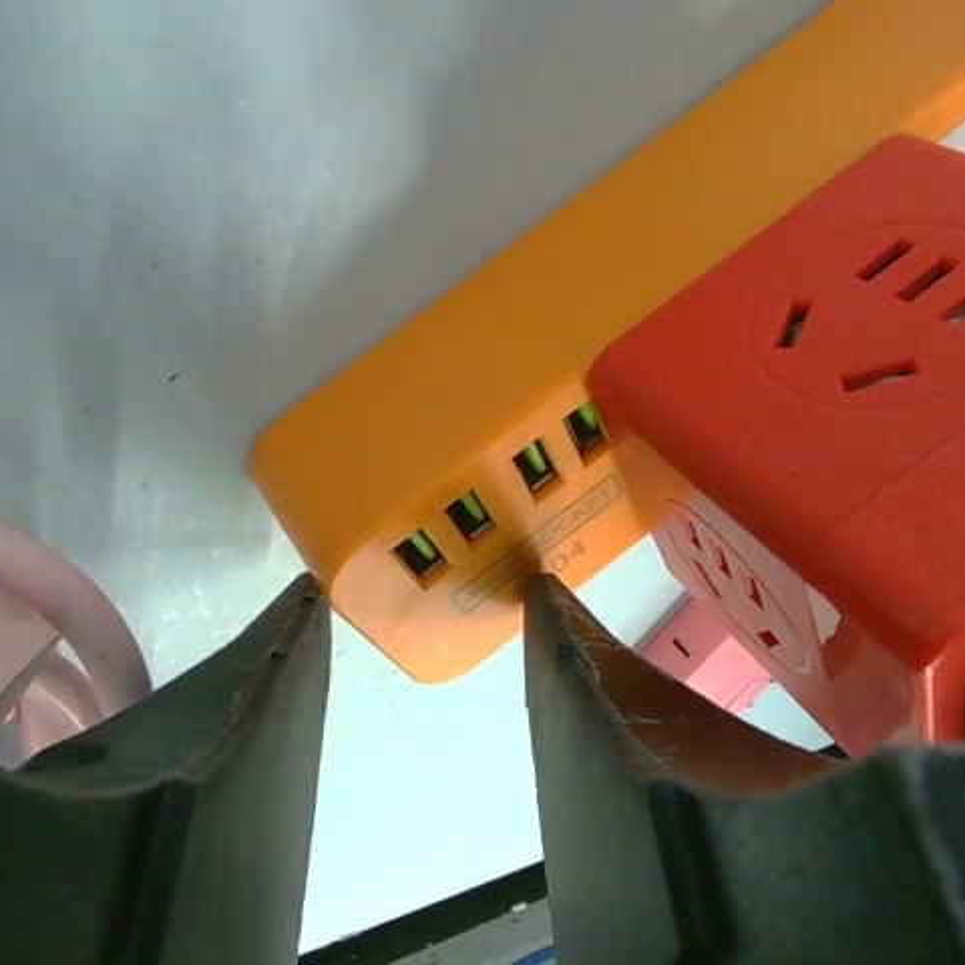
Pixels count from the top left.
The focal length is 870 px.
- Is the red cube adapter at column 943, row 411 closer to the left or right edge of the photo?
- Right
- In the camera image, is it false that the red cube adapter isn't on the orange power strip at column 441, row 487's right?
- Yes
